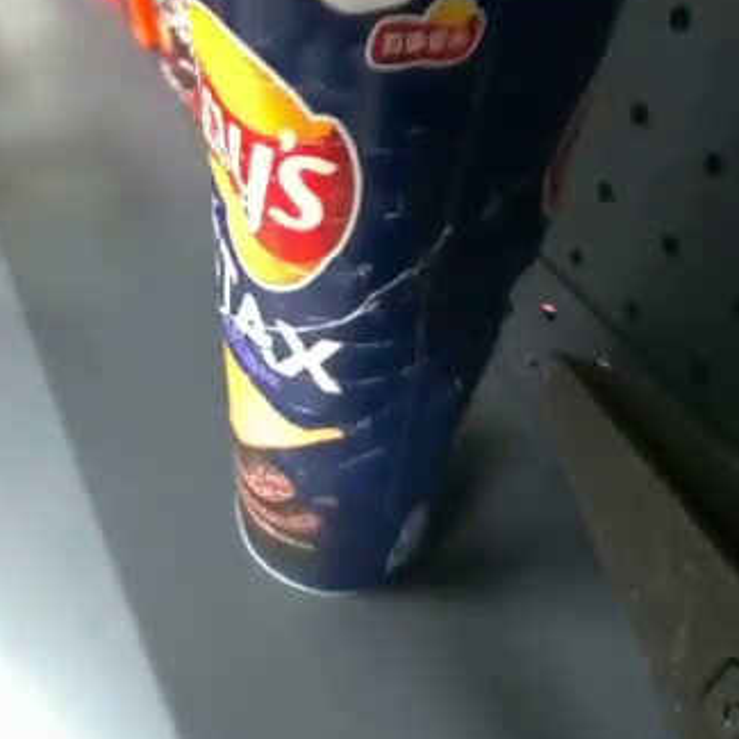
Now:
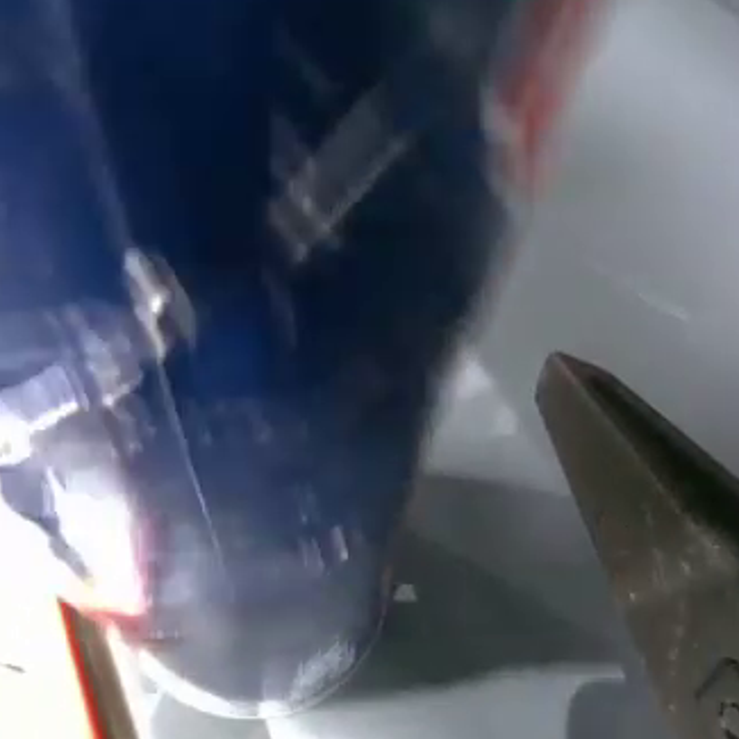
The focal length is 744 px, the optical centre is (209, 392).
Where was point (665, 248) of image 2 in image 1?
hidden
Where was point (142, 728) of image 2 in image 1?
out of view
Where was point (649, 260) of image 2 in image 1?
hidden
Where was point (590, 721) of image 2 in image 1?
out of view
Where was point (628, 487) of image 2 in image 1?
on the gripper
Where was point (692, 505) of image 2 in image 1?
on the gripper
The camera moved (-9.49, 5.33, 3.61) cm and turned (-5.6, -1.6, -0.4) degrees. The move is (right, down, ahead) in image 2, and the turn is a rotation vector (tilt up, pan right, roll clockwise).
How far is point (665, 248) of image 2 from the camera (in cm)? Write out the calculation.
In image 1: hidden, so can't triangulate
Depth by eye ≈ 23.4 cm
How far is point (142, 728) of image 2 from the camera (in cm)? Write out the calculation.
In image 1: out of view, so can't triangulate
Depth by eye ≈ 17.9 cm
